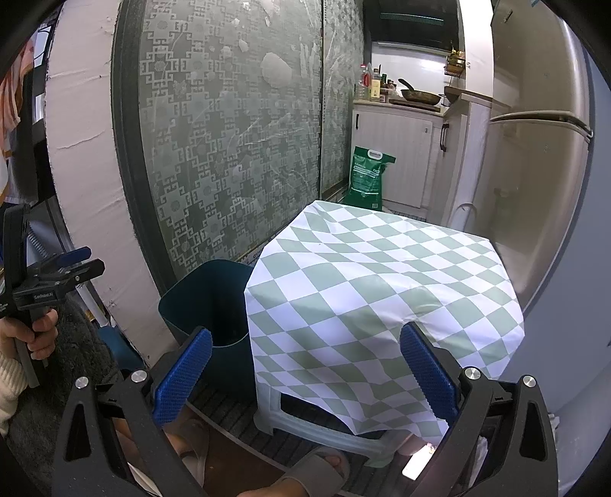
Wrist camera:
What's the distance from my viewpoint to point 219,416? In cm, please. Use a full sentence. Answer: The depth of point 219,416 is 46.6 centimetres.
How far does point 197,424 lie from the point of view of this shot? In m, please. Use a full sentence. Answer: The distance between the lens and point 197,424 is 0.437 metres.
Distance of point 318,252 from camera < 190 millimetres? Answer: no
